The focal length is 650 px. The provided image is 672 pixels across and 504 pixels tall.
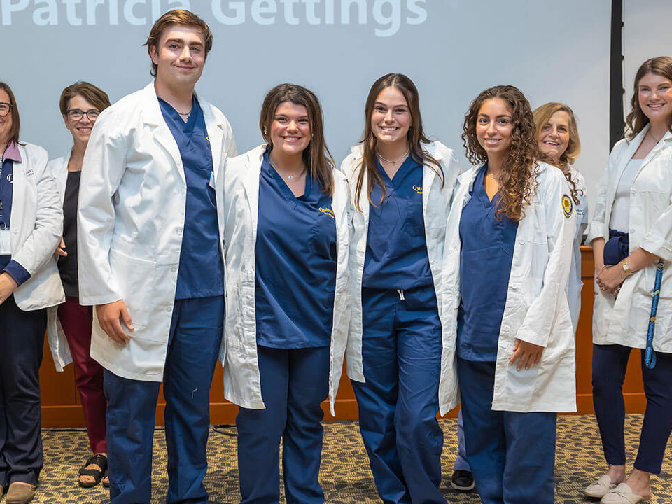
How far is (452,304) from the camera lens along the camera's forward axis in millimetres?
2199

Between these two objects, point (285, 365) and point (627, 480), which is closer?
point (285, 365)

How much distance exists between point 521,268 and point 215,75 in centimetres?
205

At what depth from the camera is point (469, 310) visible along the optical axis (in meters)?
2.19

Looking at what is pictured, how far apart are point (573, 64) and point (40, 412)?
10.3 ft

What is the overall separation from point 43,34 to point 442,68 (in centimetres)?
210

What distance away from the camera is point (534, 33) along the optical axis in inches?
139

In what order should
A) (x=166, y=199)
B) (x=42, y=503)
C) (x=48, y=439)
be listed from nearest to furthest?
1. (x=166, y=199)
2. (x=42, y=503)
3. (x=48, y=439)

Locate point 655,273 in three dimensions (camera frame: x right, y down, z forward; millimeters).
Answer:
(1203, 80, 2475)

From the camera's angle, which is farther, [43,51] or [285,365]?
[43,51]

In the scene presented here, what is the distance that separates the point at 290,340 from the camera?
2.15 m

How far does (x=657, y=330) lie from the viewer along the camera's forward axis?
245 centimetres

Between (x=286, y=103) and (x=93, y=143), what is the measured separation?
65cm

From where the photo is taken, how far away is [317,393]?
224 centimetres

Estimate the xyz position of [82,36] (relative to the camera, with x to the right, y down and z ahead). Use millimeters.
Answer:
(-1316, -1116, 3352)

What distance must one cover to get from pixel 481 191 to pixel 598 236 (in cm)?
74

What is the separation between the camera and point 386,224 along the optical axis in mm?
2224

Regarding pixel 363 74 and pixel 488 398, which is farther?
pixel 363 74

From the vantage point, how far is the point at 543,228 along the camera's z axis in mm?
2111

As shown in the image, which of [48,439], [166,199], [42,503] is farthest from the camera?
[48,439]

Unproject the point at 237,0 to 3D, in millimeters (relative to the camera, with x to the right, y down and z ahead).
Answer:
(-515, -1318, 3401)

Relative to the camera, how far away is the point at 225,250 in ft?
7.61

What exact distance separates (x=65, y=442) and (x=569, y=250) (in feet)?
8.29
